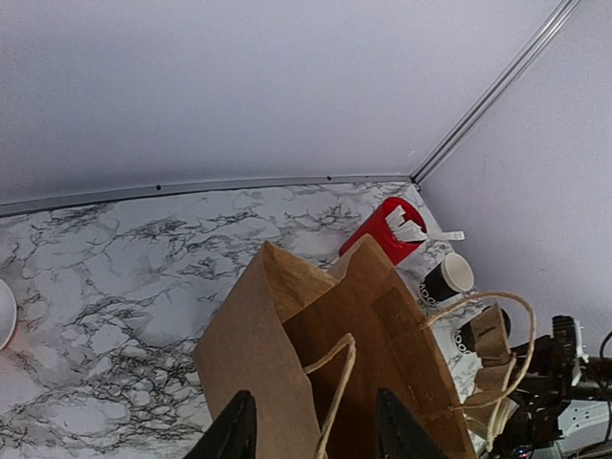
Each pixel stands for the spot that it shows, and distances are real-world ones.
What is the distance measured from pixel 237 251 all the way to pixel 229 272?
0.152ft

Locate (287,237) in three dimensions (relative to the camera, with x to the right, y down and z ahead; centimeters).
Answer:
(-4.8, 0.4, 62.8)

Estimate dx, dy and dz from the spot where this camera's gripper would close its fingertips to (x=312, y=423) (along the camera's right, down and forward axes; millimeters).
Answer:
(-1, 57, 76)

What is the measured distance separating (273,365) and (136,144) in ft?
1.480

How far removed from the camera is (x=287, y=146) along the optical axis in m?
0.649

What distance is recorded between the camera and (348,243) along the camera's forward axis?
646 millimetres

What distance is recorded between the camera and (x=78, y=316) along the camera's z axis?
0.381 metres

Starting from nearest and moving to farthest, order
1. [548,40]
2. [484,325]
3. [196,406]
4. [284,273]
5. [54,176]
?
[284,273]
[484,325]
[196,406]
[54,176]
[548,40]

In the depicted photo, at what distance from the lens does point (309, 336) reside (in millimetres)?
310

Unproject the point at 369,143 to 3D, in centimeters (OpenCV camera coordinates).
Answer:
(14.0, -22.3, 75.6)

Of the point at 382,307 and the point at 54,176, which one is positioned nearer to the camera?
the point at 382,307

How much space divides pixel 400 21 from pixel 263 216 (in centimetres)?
44.9

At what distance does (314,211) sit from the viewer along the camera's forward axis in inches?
27.46

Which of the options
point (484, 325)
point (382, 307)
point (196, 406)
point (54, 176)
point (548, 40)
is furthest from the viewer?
point (548, 40)

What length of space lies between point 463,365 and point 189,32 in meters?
0.804

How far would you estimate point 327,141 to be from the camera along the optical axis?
68.7cm

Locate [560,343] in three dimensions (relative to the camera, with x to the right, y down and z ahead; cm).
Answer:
(25.2, 10.9, 24.8)

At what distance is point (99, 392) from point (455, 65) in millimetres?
894

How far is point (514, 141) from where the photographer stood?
71.5cm

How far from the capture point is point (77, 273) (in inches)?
16.19

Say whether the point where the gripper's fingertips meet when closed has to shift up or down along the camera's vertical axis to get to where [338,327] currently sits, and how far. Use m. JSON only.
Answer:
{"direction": "down", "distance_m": 0.033}

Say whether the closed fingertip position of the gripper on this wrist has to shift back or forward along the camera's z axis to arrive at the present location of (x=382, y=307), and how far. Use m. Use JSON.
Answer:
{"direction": "forward", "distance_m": 0.176}

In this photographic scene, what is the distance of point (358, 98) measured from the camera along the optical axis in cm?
60.2

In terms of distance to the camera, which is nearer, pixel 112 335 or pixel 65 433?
pixel 65 433

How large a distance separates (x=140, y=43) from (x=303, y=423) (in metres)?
0.460

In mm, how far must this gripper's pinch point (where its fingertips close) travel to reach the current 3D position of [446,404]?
181

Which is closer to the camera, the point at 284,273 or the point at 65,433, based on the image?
the point at 284,273
